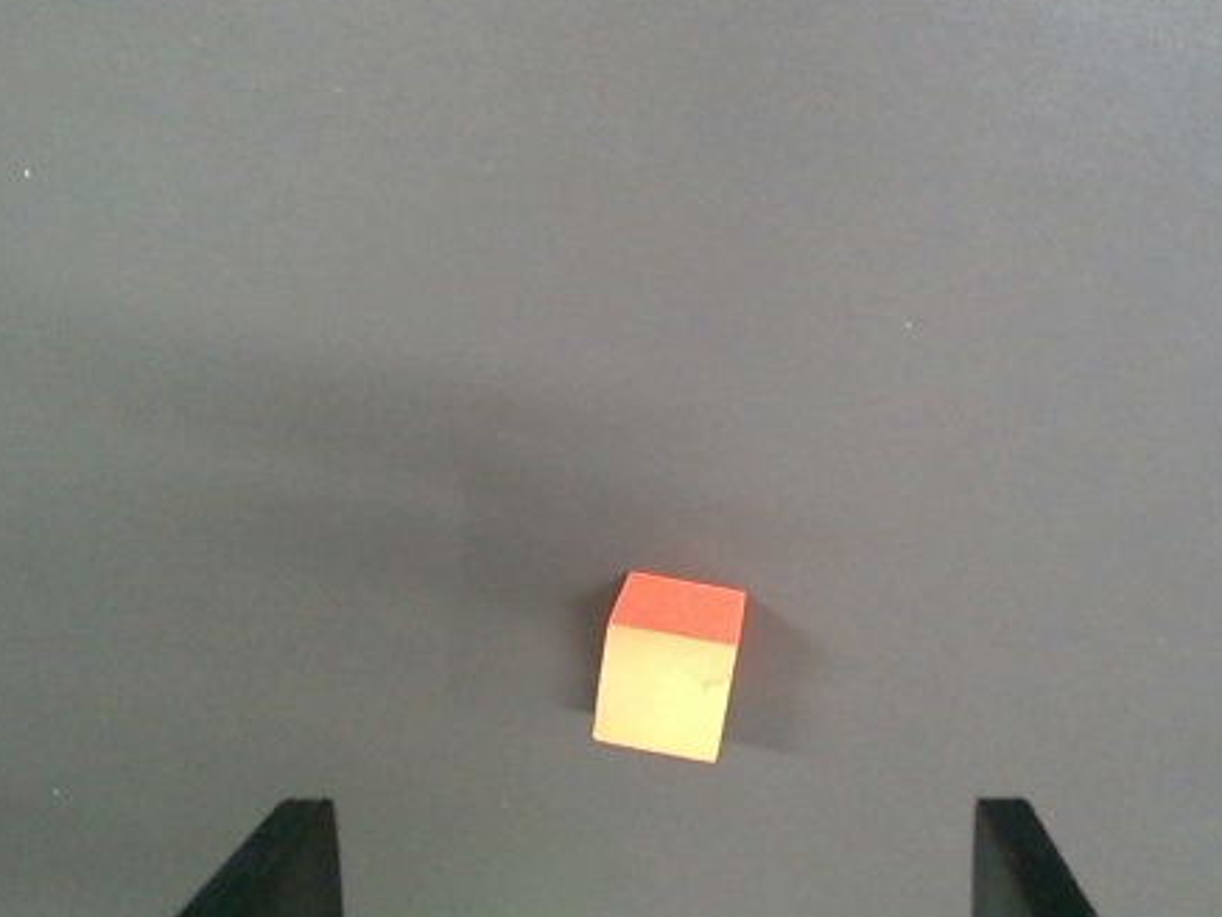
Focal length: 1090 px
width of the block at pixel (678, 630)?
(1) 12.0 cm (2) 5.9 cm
(2)
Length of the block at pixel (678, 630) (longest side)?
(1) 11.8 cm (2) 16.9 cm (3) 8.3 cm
(3)
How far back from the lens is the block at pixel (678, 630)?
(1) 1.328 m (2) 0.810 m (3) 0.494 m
(3)
